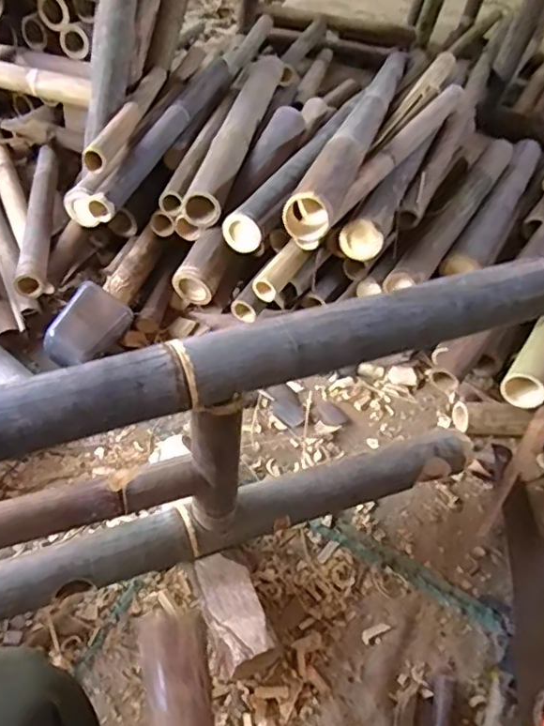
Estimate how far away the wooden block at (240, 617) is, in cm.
73.4
